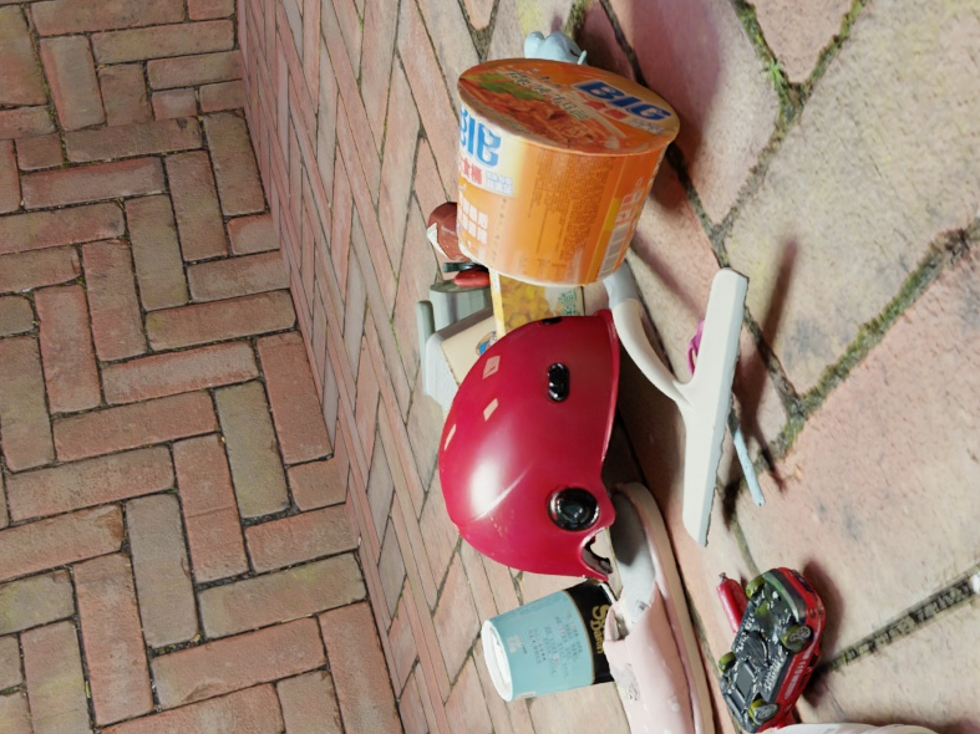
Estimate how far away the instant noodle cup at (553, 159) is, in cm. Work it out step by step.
Endpoints: (566, 61), (566, 287)
Real size: about 15.5 cm
Apparent size = 287 - 61 = 226 px
Focal length: about 1140 px
Distance from the camera = focal length * real size / apparent size = 1140 * 15.5 / 226 = 78.2 cm
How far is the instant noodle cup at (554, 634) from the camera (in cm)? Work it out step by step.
Endpoints: (480, 632), (610, 604)
Real size: about 12.9 cm
Apparent size = sqrt((610 - 480)^2 + (632 - 604)^2) = 133 px
Distance from the camera = focal length * real size / apparent size = 1140 * 12.9 / 133 = 110.6 cm
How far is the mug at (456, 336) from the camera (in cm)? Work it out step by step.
Endpoints: (439, 280), (447, 410)
Real size: about 14.1 cm
Apparent size = sqrt((447 - 439)^2 + (410 - 280)^2) = 130 px
Distance from the camera = focal length * real size / apparent size = 1140 * 14.1 / 130 = 123.6 cm
